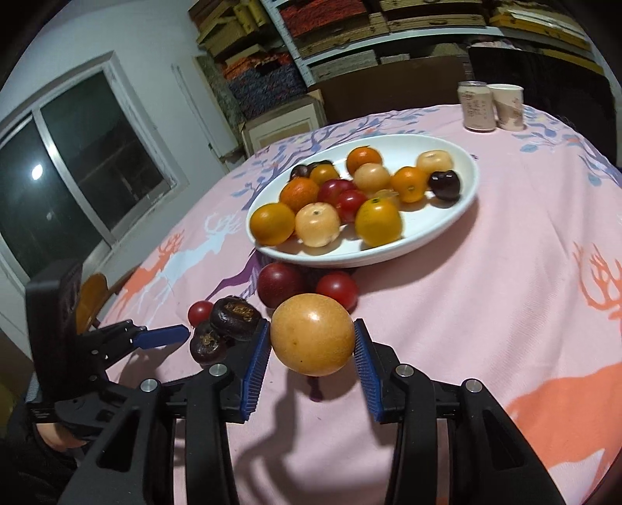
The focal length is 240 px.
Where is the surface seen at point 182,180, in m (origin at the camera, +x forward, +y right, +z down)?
(1.263, -0.812, -0.528)

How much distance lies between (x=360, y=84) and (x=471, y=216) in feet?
4.133

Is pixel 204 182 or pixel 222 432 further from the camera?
pixel 204 182

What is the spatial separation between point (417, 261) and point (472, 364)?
0.298 ft

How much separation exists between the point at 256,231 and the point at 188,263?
0.187m

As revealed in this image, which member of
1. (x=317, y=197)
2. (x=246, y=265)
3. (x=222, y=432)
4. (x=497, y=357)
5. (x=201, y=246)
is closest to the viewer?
(x=222, y=432)

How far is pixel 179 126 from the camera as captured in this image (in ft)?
3.761

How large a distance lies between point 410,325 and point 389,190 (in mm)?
121

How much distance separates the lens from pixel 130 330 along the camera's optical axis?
17.7 centimetres

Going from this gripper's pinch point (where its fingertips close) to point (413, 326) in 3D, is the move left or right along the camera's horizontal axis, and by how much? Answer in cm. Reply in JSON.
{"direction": "right", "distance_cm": 6.2}

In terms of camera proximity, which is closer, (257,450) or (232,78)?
(257,450)

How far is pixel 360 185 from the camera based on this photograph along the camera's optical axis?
0.222 meters

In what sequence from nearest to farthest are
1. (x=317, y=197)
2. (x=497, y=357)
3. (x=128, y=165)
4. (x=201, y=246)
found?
(x=497, y=357) < (x=317, y=197) < (x=201, y=246) < (x=128, y=165)

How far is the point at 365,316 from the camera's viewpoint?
159 mm

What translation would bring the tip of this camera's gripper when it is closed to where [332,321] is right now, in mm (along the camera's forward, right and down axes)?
(-21, 8, -11)

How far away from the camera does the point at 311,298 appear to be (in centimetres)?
11.6

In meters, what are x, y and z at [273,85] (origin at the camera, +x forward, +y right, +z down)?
(1.247, -0.261, -1.190)

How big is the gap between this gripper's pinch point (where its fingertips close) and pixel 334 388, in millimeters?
40

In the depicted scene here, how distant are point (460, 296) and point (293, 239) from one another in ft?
0.511

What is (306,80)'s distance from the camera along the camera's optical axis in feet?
3.688

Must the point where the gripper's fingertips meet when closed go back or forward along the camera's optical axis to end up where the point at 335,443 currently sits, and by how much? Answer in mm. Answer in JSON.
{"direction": "back", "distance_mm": 26}

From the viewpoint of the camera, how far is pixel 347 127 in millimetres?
515

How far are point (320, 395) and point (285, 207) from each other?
0.150 m

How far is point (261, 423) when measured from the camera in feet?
0.420

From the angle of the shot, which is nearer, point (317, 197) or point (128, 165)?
point (317, 197)

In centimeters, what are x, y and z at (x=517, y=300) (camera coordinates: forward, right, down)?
(10.9, 13.0, 2.2)

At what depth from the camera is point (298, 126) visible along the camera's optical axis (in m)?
1.268
